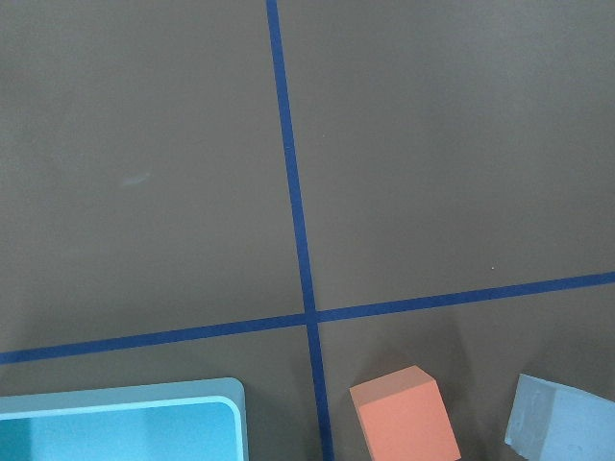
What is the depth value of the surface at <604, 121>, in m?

Roughly 0.422 meters from the viewpoint.

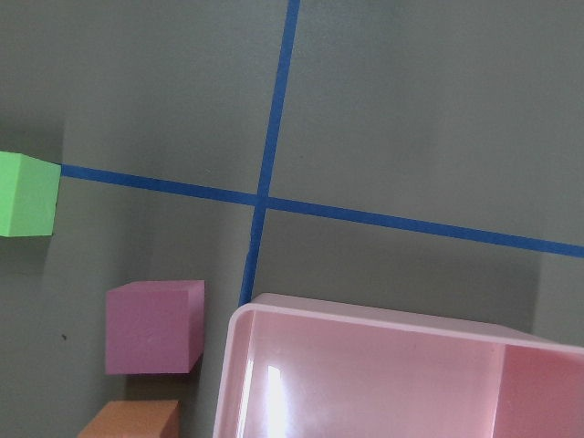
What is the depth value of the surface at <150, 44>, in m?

Roughly 0.369 meters from the viewpoint.

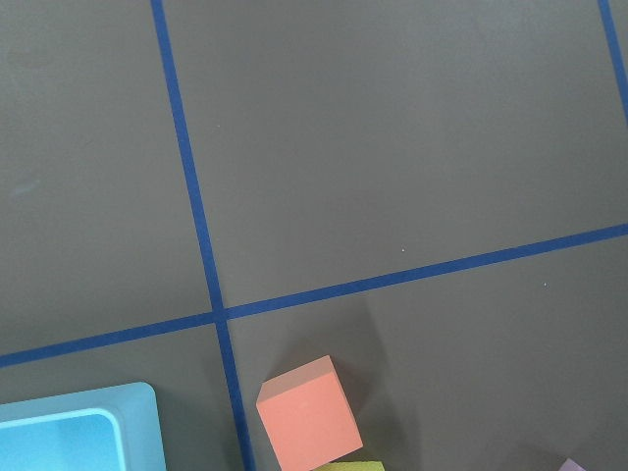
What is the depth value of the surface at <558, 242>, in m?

Roughly 0.409 meters from the viewpoint.

